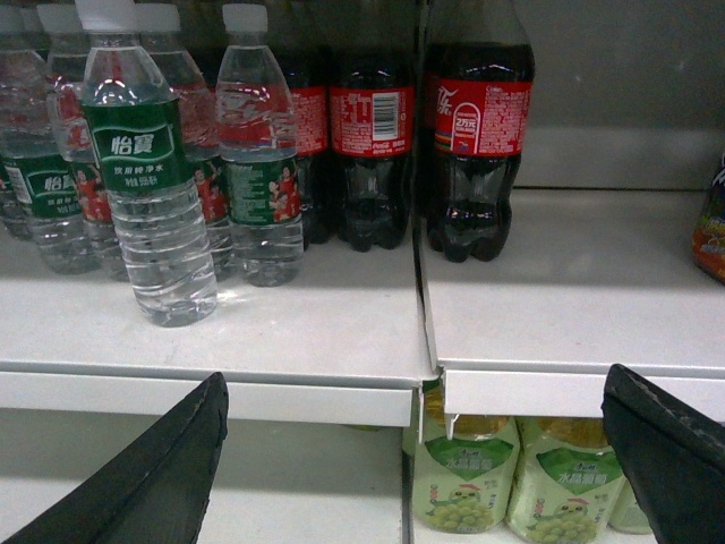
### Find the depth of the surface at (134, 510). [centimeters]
6.6 cm or so.

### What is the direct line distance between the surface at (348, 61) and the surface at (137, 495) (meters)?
Looks like 0.390 m.

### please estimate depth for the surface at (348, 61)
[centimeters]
38.7 cm.

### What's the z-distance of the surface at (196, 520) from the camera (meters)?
The camera is 0.086 m from the surface at (196, 520).

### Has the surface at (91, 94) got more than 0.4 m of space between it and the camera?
No.

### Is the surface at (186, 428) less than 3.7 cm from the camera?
No.

